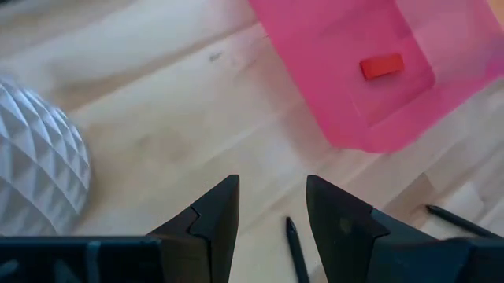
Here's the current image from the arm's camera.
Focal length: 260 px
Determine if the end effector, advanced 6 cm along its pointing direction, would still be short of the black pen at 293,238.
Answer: yes
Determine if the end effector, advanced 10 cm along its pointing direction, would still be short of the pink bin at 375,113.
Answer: yes
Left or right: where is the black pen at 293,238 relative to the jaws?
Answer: right
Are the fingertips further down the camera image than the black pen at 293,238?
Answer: no
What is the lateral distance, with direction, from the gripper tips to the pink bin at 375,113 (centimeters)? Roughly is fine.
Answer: 12 cm right
